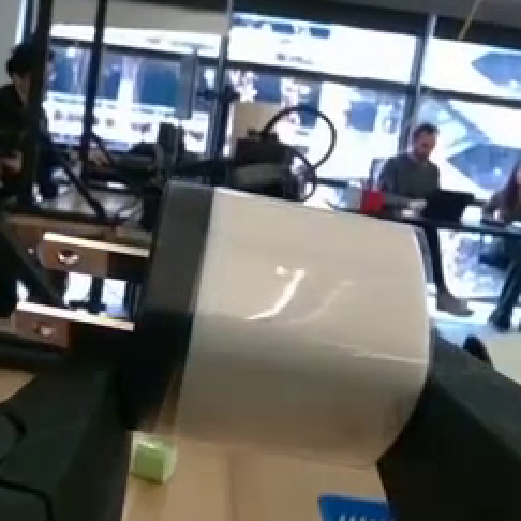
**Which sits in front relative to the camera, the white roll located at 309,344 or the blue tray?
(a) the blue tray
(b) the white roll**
b

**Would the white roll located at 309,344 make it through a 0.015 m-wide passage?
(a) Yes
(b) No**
b

